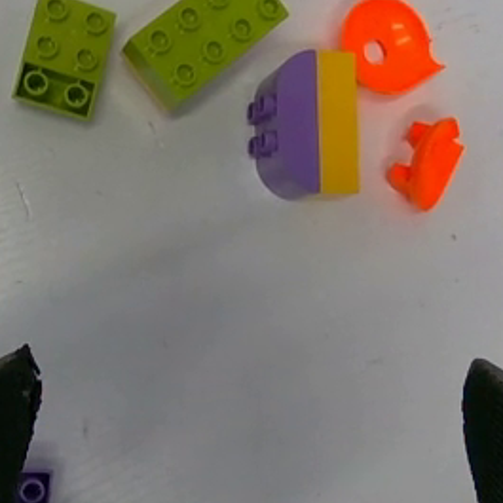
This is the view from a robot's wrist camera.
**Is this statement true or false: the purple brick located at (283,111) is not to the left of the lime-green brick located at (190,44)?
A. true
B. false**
A. true

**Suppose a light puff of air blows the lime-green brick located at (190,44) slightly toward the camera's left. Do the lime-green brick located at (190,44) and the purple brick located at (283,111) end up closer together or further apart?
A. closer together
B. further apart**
B. further apart

